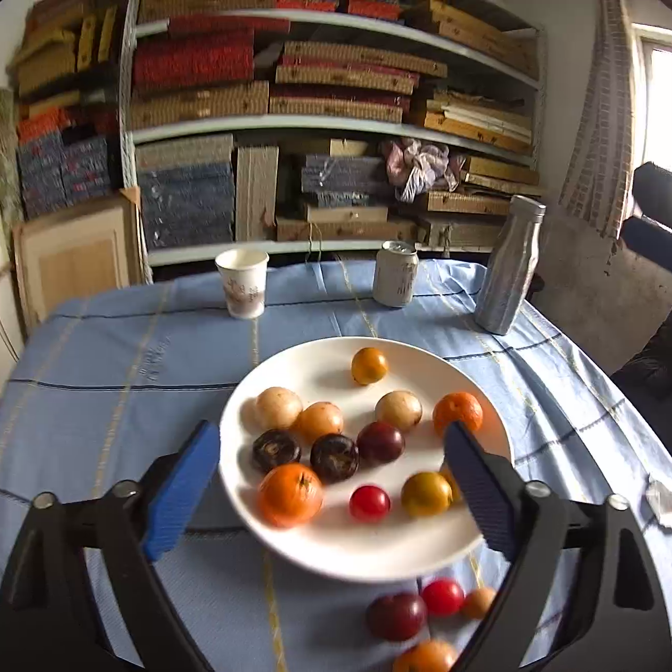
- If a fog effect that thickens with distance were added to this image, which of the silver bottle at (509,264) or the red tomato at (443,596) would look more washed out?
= the silver bottle
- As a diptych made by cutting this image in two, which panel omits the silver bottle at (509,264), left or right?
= left
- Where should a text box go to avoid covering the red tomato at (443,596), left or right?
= left
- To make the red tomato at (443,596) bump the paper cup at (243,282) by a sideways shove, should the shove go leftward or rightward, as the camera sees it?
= leftward
